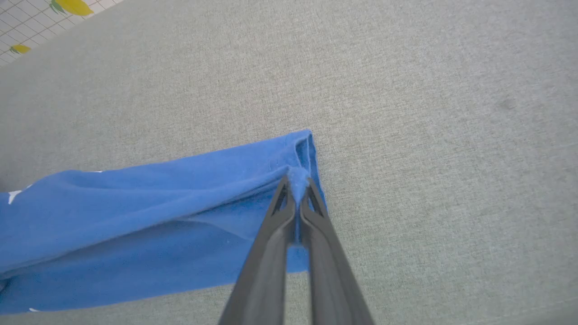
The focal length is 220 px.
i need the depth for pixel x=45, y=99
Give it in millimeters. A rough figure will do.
275 mm
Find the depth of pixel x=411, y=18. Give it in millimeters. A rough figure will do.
195 mm
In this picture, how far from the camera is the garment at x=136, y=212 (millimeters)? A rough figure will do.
166 mm
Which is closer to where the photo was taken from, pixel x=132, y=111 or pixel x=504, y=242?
pixel x=504, y=242
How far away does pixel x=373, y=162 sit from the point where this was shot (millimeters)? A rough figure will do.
165 mm
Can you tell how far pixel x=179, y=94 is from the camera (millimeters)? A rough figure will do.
220 mm
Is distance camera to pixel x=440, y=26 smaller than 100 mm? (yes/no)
no
